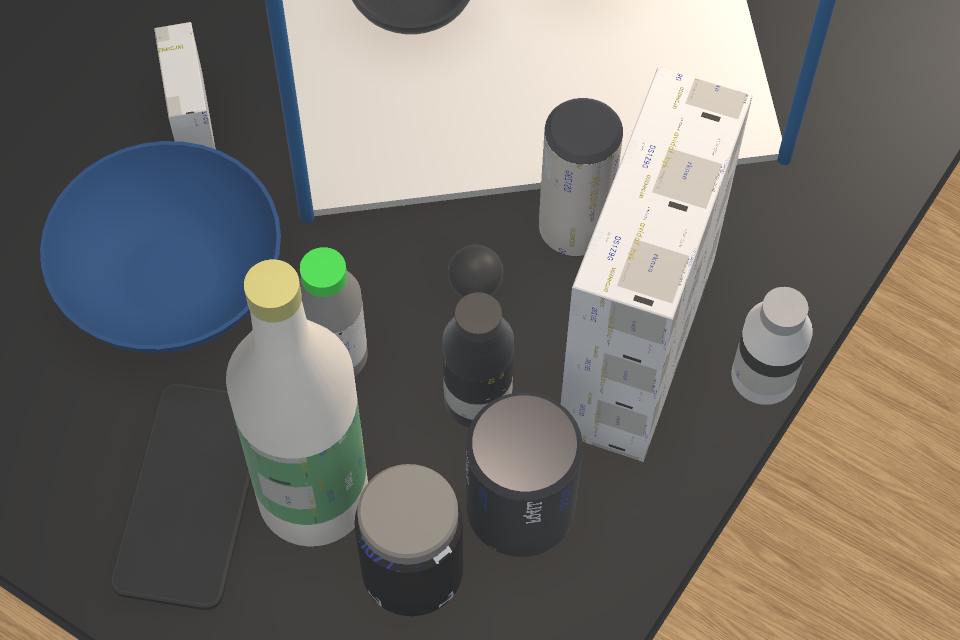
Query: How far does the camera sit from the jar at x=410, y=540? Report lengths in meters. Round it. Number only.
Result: 1.2
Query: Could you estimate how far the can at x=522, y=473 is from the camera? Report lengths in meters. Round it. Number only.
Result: 1.2
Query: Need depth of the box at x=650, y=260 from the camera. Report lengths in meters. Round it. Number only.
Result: 1.1
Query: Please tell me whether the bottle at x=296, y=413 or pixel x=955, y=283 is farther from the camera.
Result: pixel x=955, y=283
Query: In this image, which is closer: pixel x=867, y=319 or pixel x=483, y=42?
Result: pixel x=483, y=42
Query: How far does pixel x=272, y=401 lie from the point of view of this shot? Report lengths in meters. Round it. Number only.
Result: 1.1
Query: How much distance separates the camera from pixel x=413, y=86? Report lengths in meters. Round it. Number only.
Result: 1.4
